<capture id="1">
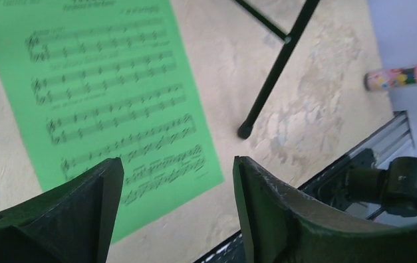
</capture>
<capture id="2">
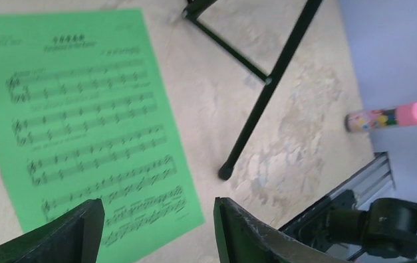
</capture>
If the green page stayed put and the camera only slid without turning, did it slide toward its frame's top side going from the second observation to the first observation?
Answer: no
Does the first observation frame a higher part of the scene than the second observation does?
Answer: no
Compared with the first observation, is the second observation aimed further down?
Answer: no
